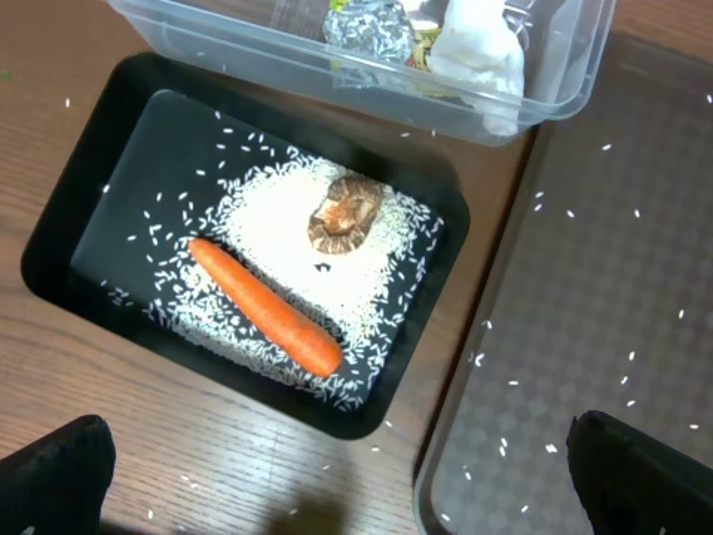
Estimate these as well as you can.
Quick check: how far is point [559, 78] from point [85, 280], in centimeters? approx. 36.3 centimeters
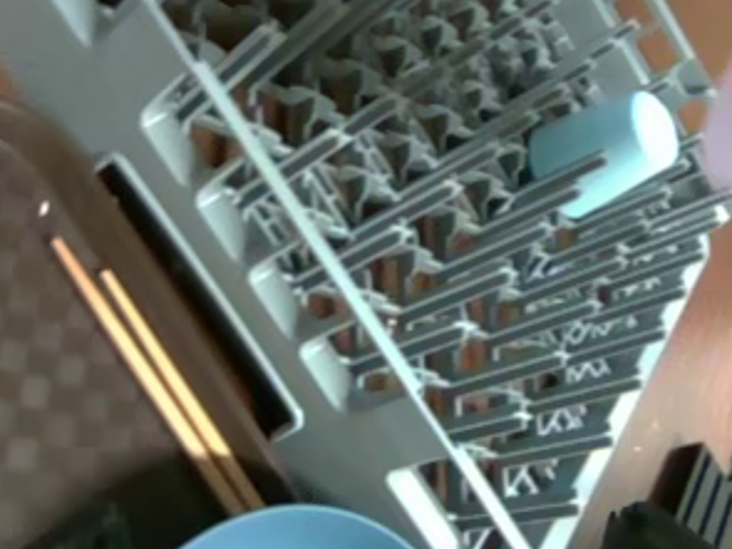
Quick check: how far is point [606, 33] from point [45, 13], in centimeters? approx. 44.4 centimeters
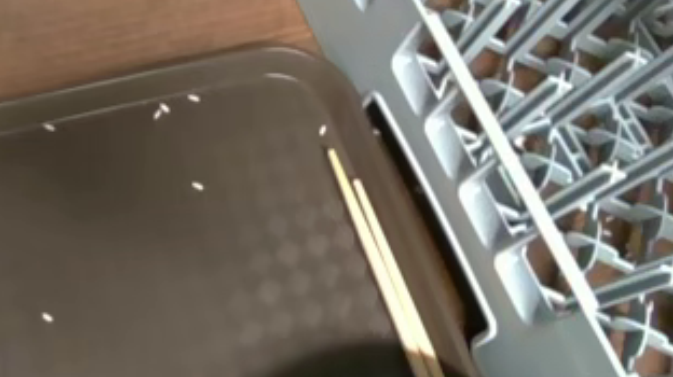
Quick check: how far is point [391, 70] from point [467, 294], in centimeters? approx. 12.9 centimeters
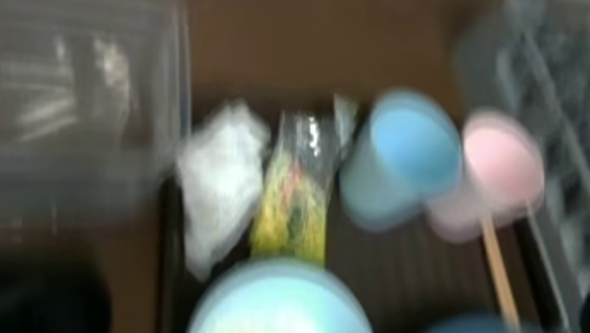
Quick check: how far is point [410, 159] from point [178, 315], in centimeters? approx. 20.8 centimeters
